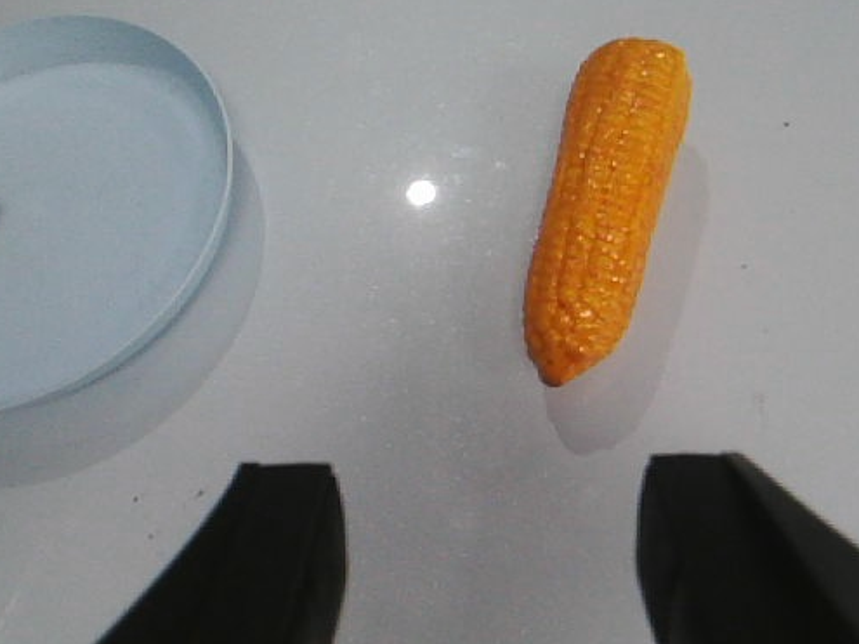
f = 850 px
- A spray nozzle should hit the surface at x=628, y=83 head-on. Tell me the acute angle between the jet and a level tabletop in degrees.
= 88
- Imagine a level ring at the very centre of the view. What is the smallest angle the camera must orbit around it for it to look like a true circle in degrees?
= 25
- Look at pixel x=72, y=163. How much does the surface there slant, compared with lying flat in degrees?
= 1
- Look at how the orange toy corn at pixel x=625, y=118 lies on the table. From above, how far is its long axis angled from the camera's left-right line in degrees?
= 70
